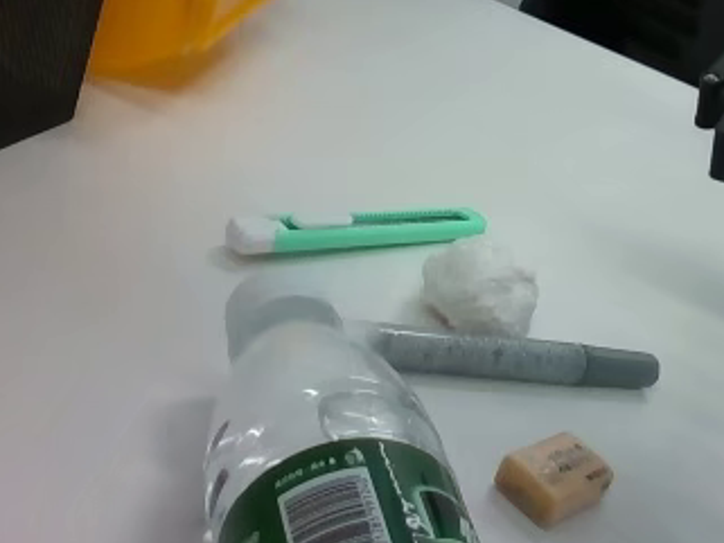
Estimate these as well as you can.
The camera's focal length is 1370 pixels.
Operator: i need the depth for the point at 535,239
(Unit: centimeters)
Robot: 57.6 centimeters
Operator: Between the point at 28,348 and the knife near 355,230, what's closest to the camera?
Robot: the point at 28,348
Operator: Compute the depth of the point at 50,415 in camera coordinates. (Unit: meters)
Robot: 0.385 meters
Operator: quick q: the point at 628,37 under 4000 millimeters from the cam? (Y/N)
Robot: Y
